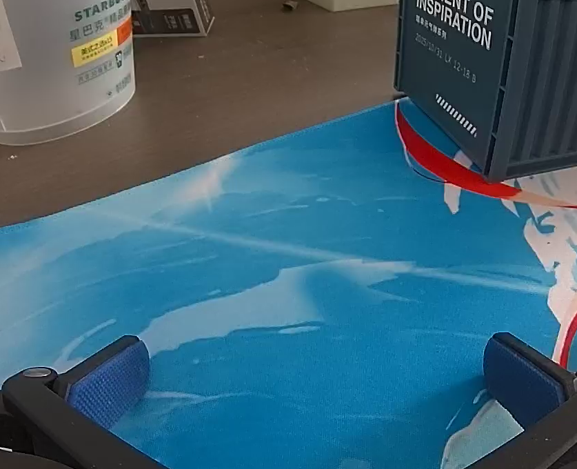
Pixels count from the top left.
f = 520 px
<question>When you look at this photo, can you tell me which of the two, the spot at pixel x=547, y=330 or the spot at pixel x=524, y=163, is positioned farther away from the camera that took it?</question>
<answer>The spot at pixel x=524, y=163</answer>
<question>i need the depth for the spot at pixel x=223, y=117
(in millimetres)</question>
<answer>294 mm</answer>
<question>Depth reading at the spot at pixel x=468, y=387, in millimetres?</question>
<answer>147 mm</answer>
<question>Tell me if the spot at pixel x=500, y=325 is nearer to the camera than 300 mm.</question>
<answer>Yep</answer>
